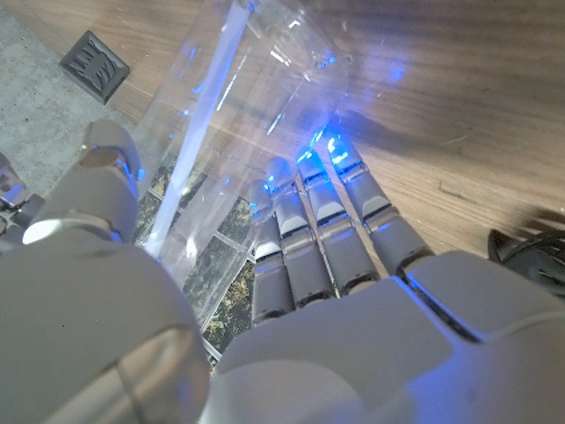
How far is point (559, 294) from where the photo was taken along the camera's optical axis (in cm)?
12.3

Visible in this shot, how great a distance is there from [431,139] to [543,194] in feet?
0.176

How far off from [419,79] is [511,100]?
0.114 feet

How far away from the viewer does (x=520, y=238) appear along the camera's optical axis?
0.521 ft

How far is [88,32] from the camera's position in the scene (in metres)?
0.372

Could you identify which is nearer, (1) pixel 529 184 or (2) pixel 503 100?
(2) pixel 503 100

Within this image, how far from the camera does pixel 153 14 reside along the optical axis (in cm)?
23.2

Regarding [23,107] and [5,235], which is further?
[23,107]

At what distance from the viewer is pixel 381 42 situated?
0.120 m

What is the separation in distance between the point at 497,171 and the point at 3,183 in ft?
0.843

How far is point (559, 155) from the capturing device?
4.18 inches

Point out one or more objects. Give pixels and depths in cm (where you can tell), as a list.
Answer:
- grilled block (93, 64): 38.1 cm
- bottle (221, 115)

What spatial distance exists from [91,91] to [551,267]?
46.3cm

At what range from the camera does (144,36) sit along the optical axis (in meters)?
0.281

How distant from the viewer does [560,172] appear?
0.111m

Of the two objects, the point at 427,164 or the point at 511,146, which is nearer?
the point at 511,146

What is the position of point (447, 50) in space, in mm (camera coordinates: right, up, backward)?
(59, 53, -105)

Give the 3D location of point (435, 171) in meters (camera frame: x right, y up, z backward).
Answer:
(0.086, 0.021, -0.162)
